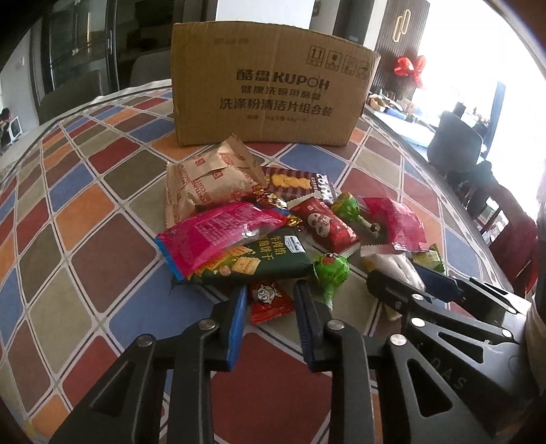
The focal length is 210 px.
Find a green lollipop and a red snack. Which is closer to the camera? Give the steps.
Green lollipop: pixel (330, 267), depth ≈ 12.5 cm
Red snack: pixel (330, 232), depth ≈ 14.9 cm
Depths: 12.5 < 14.9
Closer to the camera: green lollipop
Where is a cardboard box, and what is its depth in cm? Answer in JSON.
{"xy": [260, 82], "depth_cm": 17.7}
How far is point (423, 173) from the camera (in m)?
0.285
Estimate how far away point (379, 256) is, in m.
0.138
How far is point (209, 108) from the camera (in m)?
0.190
